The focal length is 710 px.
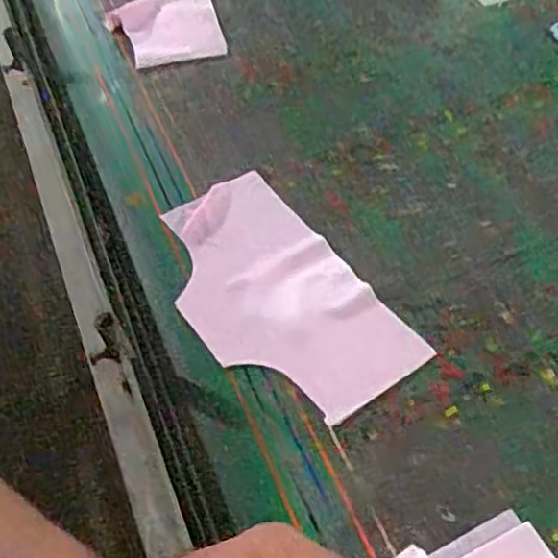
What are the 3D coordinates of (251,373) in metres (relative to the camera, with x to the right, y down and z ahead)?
(-0.027, 0.091, 0.676)

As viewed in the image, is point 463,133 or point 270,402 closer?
point 270,402

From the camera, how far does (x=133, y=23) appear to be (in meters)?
1.094

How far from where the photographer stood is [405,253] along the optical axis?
0.763m

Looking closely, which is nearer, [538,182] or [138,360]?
[138,360]

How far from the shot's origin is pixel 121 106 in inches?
39.80

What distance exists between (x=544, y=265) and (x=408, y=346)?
17.9 cm

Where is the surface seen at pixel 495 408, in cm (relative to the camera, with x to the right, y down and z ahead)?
(19.7, 11.8, 63.6)

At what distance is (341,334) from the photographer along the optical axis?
691 millimetres

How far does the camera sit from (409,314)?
28.03 inches

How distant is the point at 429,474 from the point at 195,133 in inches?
24.38

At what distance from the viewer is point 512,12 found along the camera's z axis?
1078mm

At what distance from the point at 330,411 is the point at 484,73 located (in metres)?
0.546

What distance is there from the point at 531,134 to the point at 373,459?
0.482 meters

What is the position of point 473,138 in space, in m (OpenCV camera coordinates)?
(0.238, -0.171, 0.867)

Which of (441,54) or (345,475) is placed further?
(441,54)

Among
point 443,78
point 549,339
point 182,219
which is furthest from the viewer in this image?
point 443,78

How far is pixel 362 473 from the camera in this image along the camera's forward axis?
0.614 m

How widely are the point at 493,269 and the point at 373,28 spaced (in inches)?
21.51

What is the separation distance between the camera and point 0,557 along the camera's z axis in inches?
12.73

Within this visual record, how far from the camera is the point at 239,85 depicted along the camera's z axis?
1.020m

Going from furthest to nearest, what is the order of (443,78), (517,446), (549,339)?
1. (443,78)
2. (549,339)
3. (517,446)

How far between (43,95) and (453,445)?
0.765 metres
